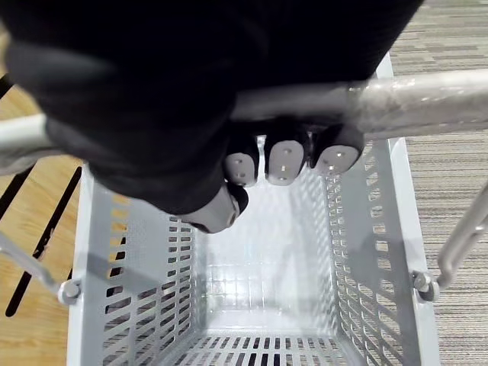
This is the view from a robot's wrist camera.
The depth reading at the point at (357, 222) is 239 millimetres.
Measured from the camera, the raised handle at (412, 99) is 65 millimetres away.
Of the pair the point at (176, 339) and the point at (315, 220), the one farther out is the point at (315, 220).
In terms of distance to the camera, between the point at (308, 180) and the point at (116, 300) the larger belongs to the point at (308, 180).
